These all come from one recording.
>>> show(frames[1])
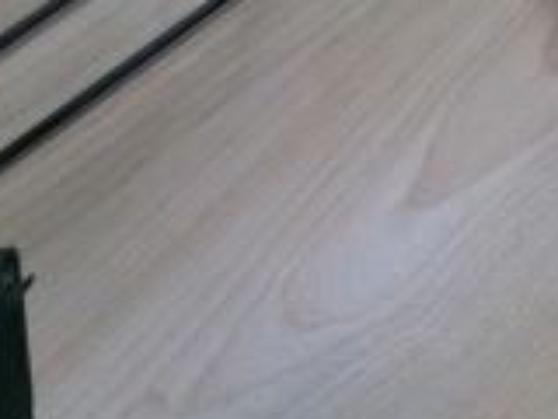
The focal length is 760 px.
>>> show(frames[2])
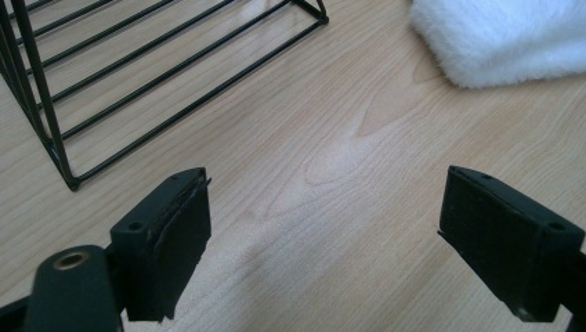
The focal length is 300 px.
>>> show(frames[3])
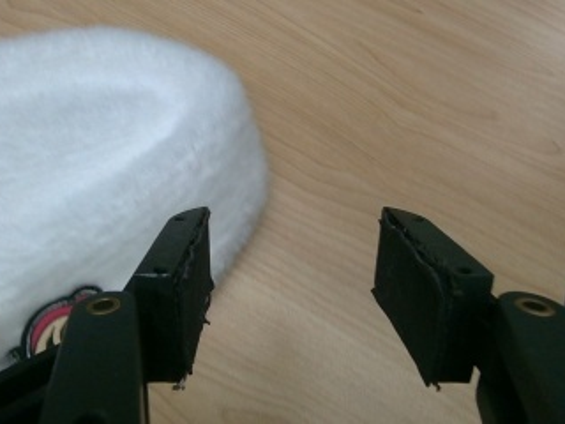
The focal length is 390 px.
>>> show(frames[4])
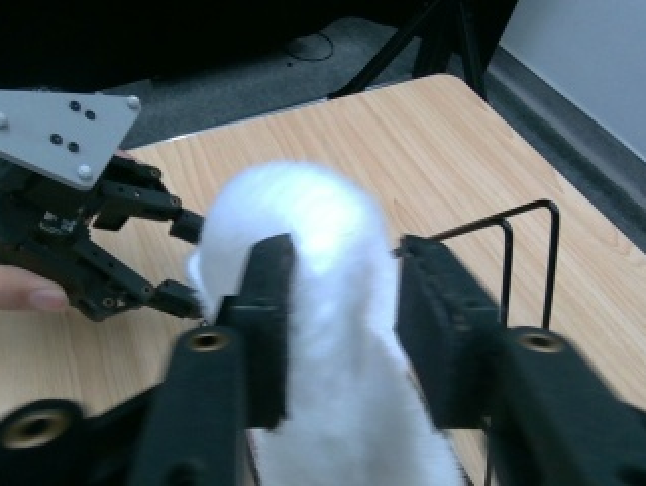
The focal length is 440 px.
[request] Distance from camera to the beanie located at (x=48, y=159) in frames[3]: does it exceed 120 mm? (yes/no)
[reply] Yes
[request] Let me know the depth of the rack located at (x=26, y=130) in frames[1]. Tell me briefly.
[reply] 197 mm.
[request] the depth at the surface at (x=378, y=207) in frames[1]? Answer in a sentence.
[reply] I'd estimate 185 mm.
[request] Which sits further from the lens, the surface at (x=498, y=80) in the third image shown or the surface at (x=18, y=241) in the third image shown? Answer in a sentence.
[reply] The surface at (x=498, y=80) in the third image shown is more distant.
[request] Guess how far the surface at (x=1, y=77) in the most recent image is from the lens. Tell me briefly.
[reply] Approximately 1130 mm.
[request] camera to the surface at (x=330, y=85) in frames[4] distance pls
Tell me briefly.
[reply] Close to 1506 mm.
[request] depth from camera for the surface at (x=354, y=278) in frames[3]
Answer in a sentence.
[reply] It's about 185 mm away.
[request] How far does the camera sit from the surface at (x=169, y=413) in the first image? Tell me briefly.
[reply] 162 mm from the camera.
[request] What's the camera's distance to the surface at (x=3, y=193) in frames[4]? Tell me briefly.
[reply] Close to 192 mm.
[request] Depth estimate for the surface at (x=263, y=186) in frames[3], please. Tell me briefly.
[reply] Around 189 mm.
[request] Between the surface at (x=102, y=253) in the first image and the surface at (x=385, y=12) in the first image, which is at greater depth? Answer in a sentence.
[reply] The surface at (x=385, y=12) in the first image is deeper.
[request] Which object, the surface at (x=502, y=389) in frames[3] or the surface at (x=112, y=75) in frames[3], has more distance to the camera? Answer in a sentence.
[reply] The surface at (x=112, y=75) in frames[3] is deeper.
